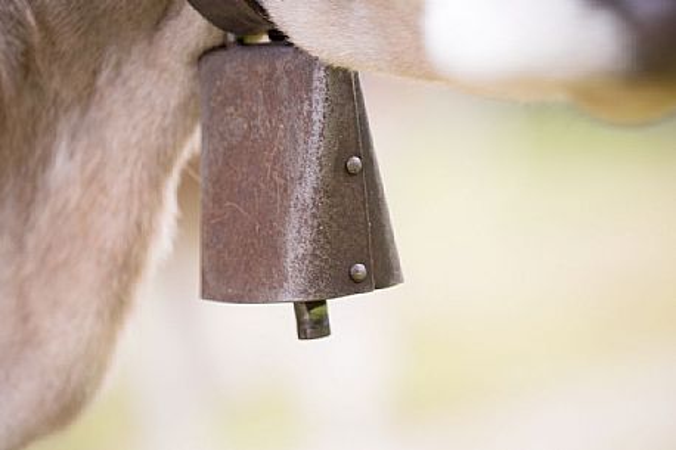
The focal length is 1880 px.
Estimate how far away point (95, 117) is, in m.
1.076
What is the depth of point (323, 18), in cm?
93.6
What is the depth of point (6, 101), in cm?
104.6
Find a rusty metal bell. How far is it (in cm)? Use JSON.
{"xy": [288, 185], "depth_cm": 97.7}
